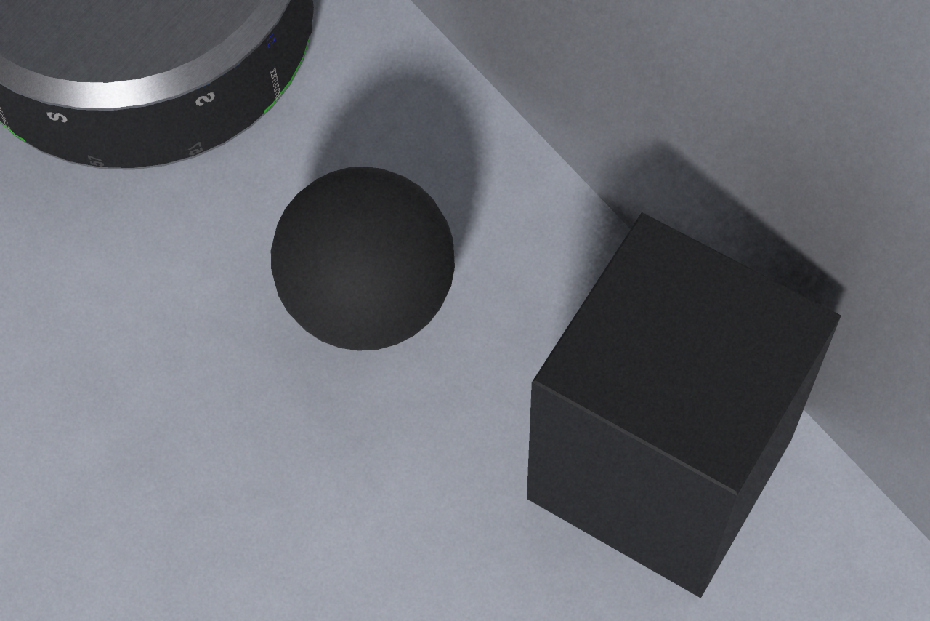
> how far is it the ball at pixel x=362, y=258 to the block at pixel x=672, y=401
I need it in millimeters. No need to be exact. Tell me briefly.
About 78 mm, straight-line.
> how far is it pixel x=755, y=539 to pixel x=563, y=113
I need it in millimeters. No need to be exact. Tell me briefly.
About 104 mm, straight-line.
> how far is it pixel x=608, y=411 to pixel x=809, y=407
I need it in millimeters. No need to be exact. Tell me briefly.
About 82 mm, straight-line.
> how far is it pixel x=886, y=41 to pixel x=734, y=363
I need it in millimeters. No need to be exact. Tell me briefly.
About 73 mm, straight-line.
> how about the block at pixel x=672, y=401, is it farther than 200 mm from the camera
Yes
